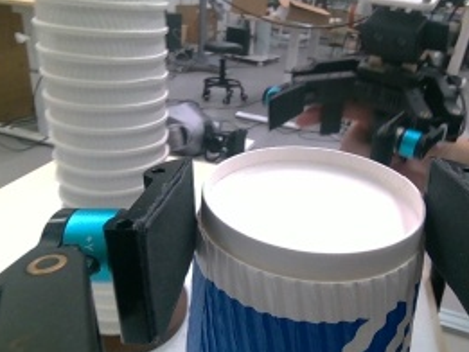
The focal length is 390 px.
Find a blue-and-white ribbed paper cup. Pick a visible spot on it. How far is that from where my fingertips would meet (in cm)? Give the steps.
Where the fingertips would meet: at (308, 206), depth ≈ 11.4 cm
Blue-and-white ribbed paper cup: at (308, 266), depth ≈ 8.0 cm
Forward = object depth − fingertip depth = 8.0 − 11.4 = -3.4 cm
Right of the fingertips ≈ -0.3 cm
Down from the fingertips ≈ 1.0 cm
Total distance = √(forward² + right² + down²) = √((-3.4)² + (-0.3)² + 1.0²) = 3.6 cm
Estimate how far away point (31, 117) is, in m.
2.419
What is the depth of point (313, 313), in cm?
8.1
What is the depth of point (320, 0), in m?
2.714
